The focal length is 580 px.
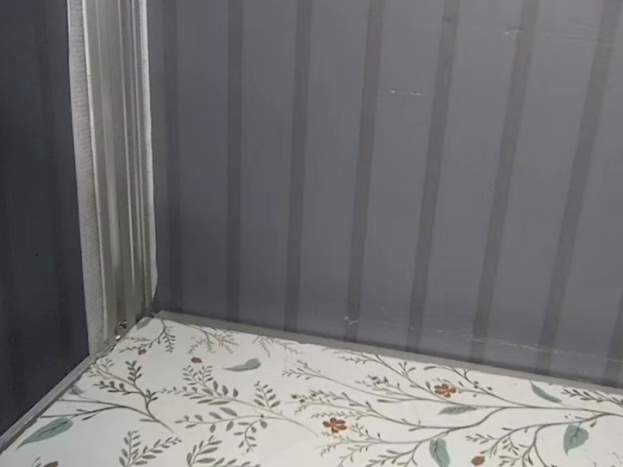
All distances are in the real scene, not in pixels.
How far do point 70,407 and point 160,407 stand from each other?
0.188 feet

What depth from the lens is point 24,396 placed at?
0.46 meters

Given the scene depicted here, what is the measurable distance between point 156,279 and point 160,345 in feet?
0.32

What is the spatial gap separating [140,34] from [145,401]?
0.27m

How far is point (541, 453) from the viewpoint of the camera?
0.37m

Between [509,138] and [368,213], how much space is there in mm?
127

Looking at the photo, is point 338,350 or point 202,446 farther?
point 338,350

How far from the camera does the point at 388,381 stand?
0.43m

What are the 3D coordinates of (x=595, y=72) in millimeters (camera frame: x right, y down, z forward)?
(209, -110, 403)

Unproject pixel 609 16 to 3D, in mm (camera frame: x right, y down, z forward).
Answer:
(213, -144, 389)

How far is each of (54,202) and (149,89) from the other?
11.5 centimetres

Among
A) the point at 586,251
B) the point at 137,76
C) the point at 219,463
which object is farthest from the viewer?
the point at 137,76

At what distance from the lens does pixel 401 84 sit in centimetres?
44.1

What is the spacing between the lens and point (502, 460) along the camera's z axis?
36.1 centimetres

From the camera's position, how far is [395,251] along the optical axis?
48.6 cm

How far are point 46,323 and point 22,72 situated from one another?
179mm

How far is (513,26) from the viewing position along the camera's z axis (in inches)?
16.06

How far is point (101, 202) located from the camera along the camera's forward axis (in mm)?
497

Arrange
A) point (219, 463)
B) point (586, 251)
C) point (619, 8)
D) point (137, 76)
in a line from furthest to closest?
point (137, 76) > point (586, 251) > point (619, 8) > point (219, 463)

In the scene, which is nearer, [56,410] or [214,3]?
[56,410]

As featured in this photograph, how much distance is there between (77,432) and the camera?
1.245 feet

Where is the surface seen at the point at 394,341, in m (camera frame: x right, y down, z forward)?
(0.076, 0.089, 0.513)

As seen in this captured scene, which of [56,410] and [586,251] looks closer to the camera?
[56,410]
